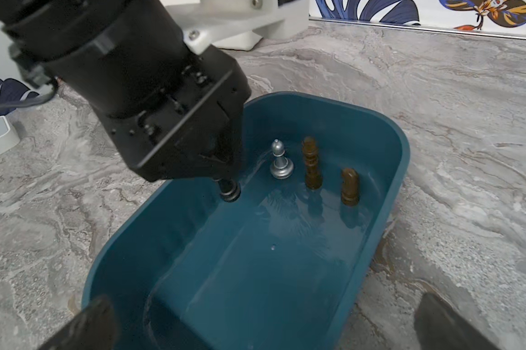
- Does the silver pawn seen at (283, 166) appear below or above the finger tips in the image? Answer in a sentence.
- In the image, the silver pawn seen at (283, 166) is above the finger tips.
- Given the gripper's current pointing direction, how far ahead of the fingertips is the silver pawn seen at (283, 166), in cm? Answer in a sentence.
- In the gripper's forward direction, the gap from the tips to the silver pawn seen at (283, 166) measures 20.8 centimetres.
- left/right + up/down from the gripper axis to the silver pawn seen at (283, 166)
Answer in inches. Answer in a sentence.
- The in-plane displacement from the gripper axis to the silver pawn seen at (283, 166) amounts to 0.5 inches to the right and 3.0 inches down.
